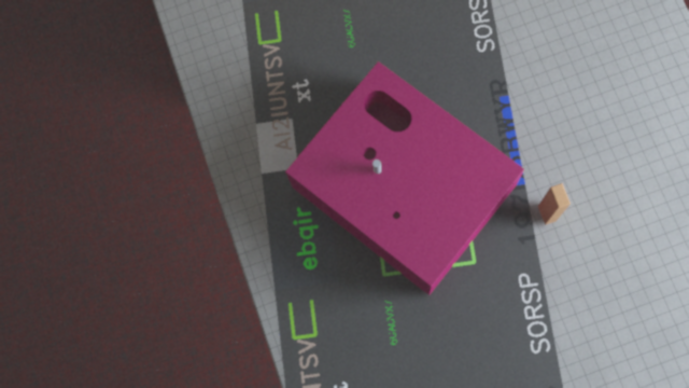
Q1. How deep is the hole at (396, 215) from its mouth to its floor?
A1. 0.7 cm.

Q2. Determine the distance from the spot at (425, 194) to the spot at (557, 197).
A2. 14.2 cm.

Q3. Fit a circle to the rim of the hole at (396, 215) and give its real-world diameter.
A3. 0.9 cm.

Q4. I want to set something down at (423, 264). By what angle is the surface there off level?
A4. 0°.

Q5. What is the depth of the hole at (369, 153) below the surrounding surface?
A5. 1.0 cm.

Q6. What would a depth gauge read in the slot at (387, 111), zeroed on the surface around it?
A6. 4.4 cm.

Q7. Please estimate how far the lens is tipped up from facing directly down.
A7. 14°.

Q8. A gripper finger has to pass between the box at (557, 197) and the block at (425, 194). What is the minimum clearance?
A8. 3.5 cm.

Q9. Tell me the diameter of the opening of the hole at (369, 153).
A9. 1.5 cm.

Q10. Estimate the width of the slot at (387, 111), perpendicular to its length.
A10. 3.2 cm.

